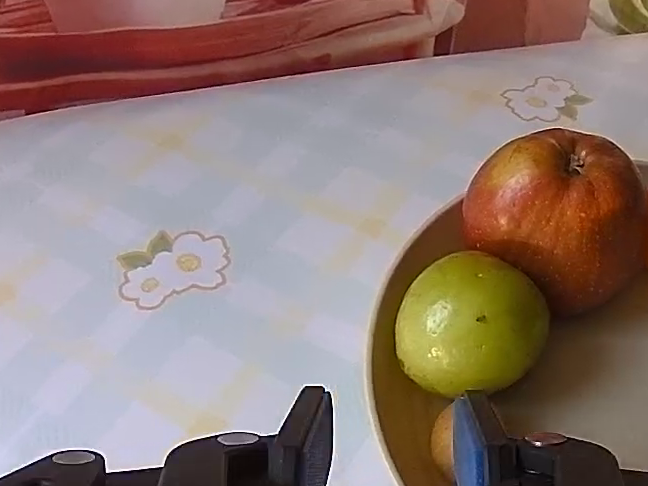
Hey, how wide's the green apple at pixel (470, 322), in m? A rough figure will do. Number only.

0.05

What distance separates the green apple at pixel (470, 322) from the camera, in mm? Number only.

220

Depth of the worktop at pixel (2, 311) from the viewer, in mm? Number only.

266

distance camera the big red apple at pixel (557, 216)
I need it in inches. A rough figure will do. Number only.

9

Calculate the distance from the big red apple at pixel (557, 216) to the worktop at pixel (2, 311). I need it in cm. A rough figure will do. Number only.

21

